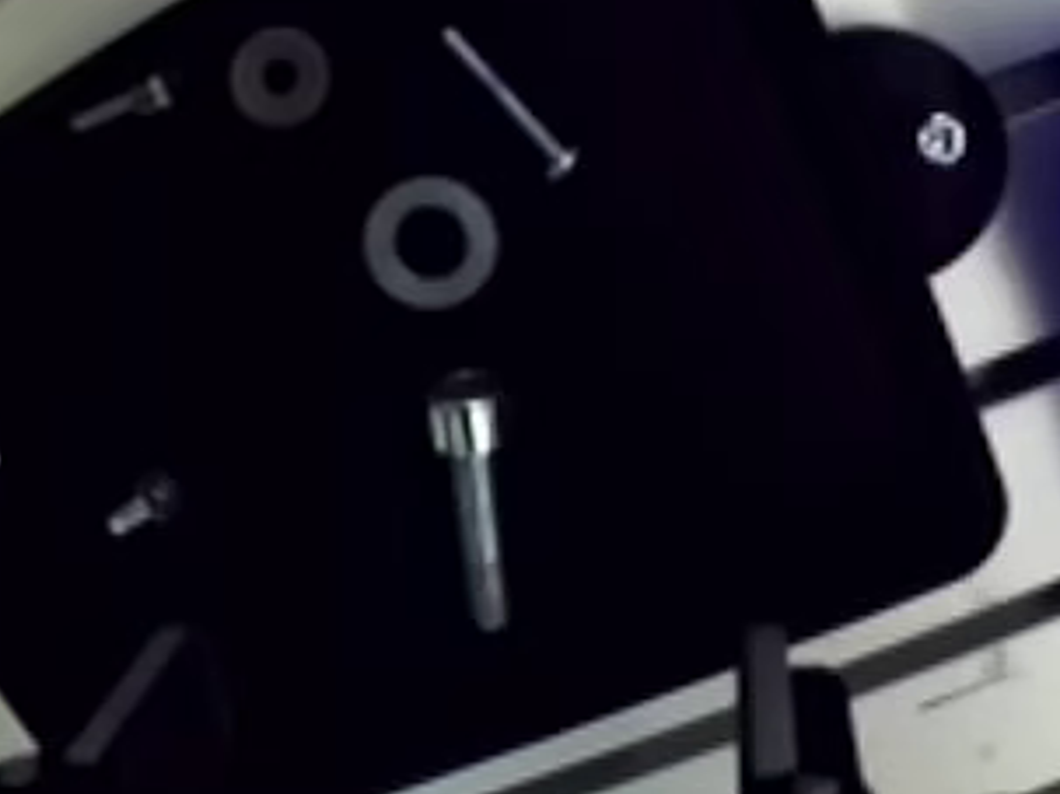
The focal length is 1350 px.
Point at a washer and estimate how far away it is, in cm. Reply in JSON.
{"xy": [428, 288], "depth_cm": 22.7}
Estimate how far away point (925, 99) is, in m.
0.212
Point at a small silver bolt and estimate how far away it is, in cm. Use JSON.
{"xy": [942, 138], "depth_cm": 21.4}
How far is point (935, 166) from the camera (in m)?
0.217
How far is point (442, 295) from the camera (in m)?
0.228
